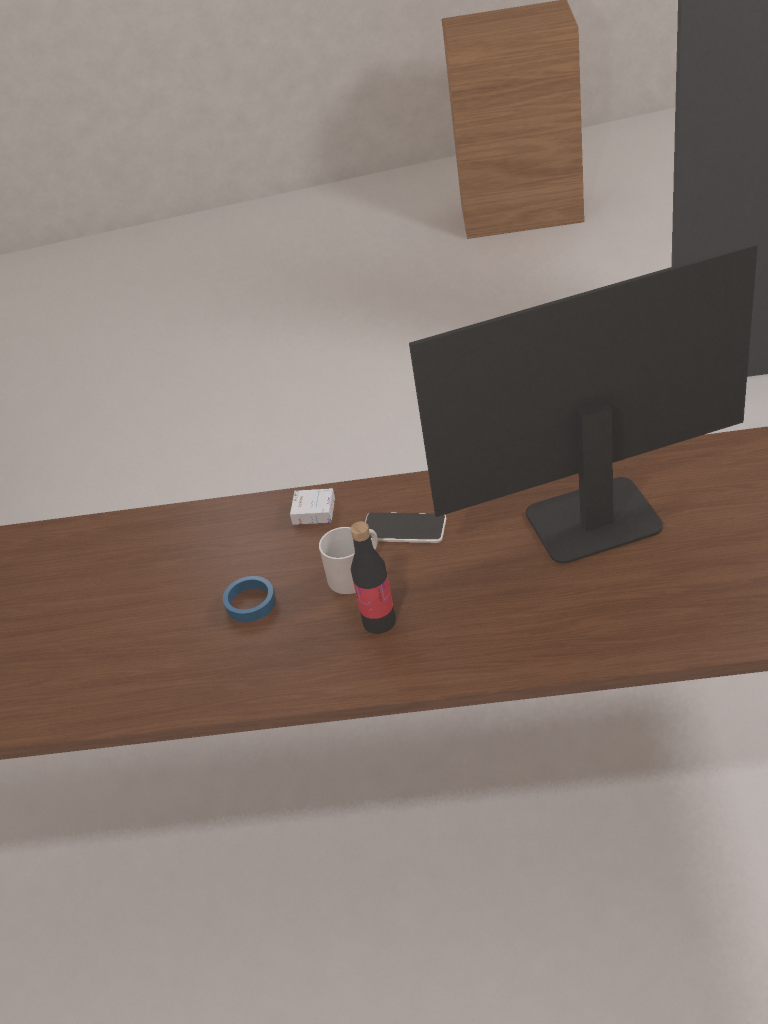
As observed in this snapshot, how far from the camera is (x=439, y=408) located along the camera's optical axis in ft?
6.41

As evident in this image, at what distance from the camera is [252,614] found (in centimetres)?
215.1

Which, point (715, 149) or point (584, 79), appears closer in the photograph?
point (715, 149)

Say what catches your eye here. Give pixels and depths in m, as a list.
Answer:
- bottle (371, 583): 2.012 m
- monitor (586, 396): 2.028 m

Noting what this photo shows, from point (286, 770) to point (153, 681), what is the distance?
66.6 centimetres

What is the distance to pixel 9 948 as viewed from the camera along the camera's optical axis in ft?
7.97

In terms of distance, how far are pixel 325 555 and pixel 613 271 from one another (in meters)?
2.23

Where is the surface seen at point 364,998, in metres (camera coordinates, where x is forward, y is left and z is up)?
(2.247, 0.037, -0.922)

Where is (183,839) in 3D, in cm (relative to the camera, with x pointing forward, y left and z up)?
(256.6, 43.4, -70.9)

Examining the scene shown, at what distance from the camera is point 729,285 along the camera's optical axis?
1966mm

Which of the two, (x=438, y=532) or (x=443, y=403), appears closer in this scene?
(x=443, y=403)

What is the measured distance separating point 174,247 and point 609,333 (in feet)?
9.61

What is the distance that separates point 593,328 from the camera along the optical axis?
194.1 centimetres

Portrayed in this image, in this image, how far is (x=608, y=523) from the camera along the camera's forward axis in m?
2.20

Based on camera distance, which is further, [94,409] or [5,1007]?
[94,409]

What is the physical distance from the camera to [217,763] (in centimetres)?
270.4

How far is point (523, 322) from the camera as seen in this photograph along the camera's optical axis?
189.3 cm

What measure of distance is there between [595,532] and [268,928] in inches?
40.60
